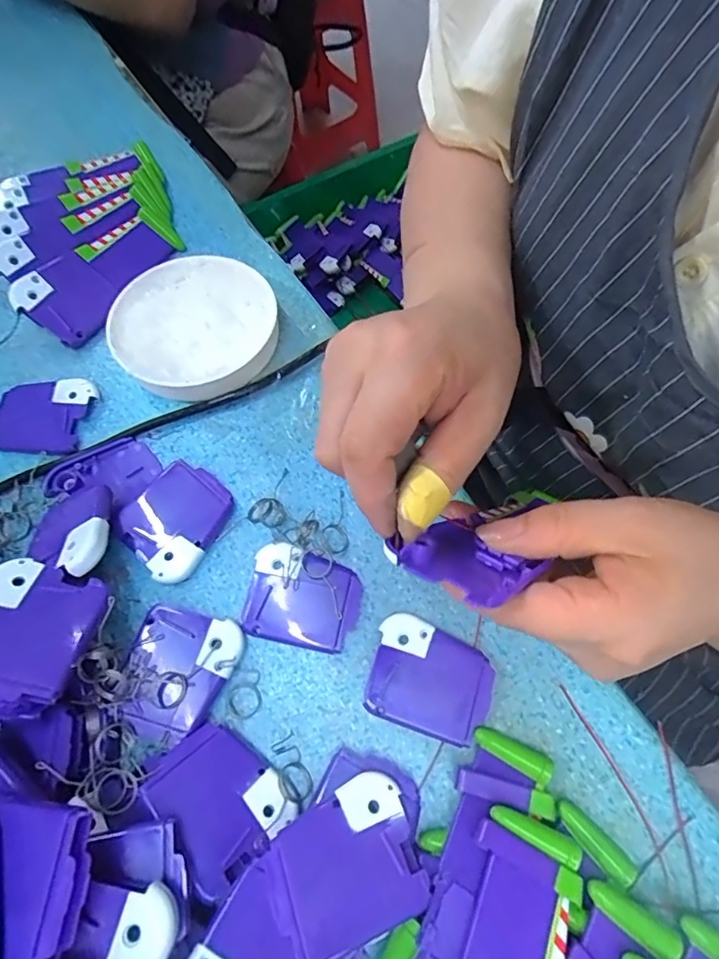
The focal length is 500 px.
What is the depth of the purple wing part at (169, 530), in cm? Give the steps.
Opposite edges: (137, 557), (219, 481)
Real size ~ 6.5 cm
Size in pixels = sqrt((219 - 137)**2 + (557 - 481)**2) = 112 px
Depth = focal length * real size / size in pixels = 500 * 6.5 / 112 = 29.0 cm
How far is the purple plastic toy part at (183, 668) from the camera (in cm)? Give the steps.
Opposite edges: (202, 614), (149, 744)
Real size ~ 7.1 cm
Size in pixels = sqrt((202 - 149)**2 + (744 - 614)**2) = 140 px
Depth = focal length * real size / size in pixels = 500 * 7.1 / 140 = 25.4 cm
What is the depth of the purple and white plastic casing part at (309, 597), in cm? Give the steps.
Opposite edges: (250, 585), (359, 610)
Real size ~ 6.2 cm
Size in pixels = sqrt((359 - 250)**2 + (610 - 585)**2) = 112 px
Depth = focal length * real size / size in pixels = 500 * 6.2 / 112 = 27.7 cm
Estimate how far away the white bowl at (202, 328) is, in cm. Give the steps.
Opposite edges: (104, 330), (279, 330)
Real size ~ 11.6 cm
Size in pixels = 279 - 104 = 175 px
Depth = focal length * real size / size in pixels = 500 * 11.6 / 175 = 33.1 cm
